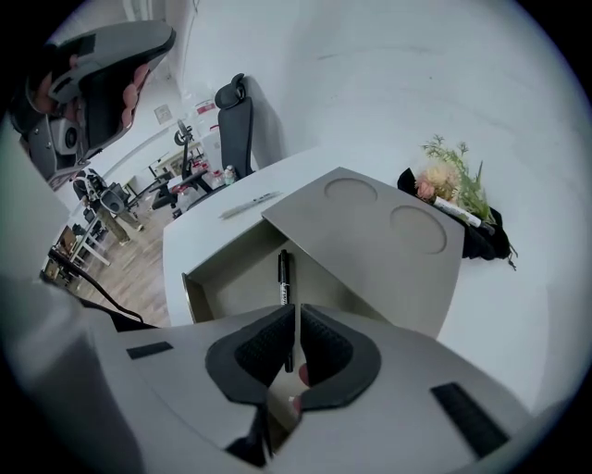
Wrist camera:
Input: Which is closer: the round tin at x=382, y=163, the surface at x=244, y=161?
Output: Not in the image
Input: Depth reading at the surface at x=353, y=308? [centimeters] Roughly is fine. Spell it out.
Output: Fifteen centimetres
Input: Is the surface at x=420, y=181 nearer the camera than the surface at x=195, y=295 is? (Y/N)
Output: N
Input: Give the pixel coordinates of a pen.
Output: x=285, y=273
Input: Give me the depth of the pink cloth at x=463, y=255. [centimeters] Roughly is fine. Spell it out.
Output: Pink cloth not found
